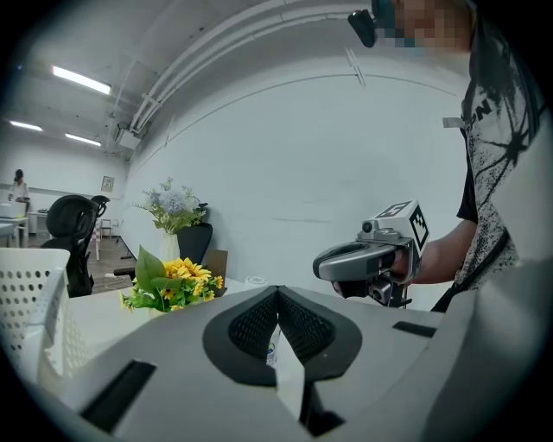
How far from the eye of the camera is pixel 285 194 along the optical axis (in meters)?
0.71

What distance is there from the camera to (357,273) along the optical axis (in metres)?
0.13

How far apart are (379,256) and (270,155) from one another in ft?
2.61

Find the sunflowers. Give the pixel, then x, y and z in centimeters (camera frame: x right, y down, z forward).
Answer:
[178, 277], at (-19.2, 11.0, 21.0)

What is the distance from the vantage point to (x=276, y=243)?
28.21 inches

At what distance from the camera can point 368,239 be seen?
186 mm

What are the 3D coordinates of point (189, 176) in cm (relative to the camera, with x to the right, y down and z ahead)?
(-85.0, -44.8, 110.7)

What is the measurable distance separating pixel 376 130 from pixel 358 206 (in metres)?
0.46

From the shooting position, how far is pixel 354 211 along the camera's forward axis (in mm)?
570

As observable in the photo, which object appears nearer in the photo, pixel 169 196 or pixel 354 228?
pixel 169 196

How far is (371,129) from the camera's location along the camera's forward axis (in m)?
0.54

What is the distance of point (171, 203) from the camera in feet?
0.85

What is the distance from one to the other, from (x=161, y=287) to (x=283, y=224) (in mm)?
593

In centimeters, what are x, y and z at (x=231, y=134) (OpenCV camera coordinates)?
(-37.0, -72.3, 92.2)

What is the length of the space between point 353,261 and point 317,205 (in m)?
0.54

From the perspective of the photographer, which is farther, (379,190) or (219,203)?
(219,203)

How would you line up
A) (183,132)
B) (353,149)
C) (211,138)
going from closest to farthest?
1. (353,149)
2. (211,138)
3. (183,132)

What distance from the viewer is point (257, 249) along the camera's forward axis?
762 mm
